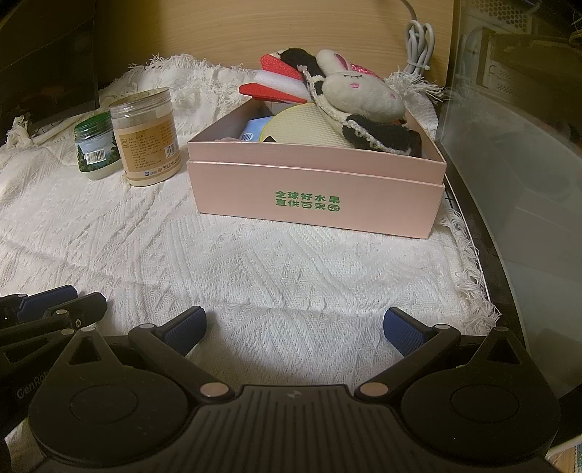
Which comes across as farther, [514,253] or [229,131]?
[229,131]

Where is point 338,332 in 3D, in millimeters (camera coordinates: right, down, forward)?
(23, 47, 144)

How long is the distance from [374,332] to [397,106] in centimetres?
18.0

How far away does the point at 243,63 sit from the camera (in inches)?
14.16

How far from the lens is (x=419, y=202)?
17.8 centimetres

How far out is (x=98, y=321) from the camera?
0.142 meters

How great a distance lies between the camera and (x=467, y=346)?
72 mm

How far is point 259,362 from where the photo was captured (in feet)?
0.432

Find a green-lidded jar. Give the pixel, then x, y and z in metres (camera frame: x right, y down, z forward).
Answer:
(96, 149), at (-0.263, -0.130, 0.268)

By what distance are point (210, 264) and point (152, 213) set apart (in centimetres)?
10.2

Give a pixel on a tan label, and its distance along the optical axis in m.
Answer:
(147, 136), 0.240 m

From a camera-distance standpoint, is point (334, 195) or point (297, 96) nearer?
point (334, 195)

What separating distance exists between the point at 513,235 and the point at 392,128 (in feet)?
0.397

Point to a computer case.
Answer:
(516, 108)

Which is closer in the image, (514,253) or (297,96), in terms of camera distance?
(514,253)

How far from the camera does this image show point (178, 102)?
0.349 metres

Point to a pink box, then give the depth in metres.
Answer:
(316, 189), 0.187 metres

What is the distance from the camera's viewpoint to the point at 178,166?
29.3cm

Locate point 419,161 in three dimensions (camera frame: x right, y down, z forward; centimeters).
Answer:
(8.2, -5.7, 16.0)

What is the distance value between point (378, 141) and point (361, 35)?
0.863 feet

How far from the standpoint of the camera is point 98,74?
37.7 cm

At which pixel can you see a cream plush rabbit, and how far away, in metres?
(363, 95), 0.184 metres
